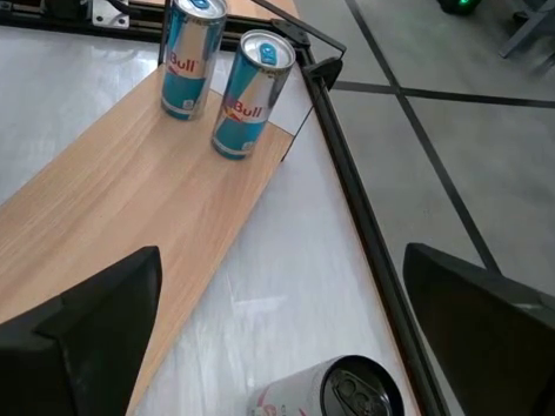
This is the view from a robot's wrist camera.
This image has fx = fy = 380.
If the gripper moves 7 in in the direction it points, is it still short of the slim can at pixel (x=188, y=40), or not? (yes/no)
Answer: yes
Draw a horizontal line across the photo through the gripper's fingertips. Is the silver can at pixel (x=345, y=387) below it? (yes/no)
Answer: yes
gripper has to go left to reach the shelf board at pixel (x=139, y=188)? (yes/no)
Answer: yes
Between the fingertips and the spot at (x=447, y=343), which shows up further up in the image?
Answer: the fingertips
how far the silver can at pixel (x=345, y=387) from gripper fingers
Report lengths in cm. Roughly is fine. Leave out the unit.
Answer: 16
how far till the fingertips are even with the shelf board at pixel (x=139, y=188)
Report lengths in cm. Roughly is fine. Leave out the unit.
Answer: 27
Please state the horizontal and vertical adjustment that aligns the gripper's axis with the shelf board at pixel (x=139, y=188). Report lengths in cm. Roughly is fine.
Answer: left by 12, then down by 6
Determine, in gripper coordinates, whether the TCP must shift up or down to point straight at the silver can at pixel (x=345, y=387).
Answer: down
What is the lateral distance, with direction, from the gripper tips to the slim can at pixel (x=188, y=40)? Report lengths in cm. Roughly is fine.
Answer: left by 6
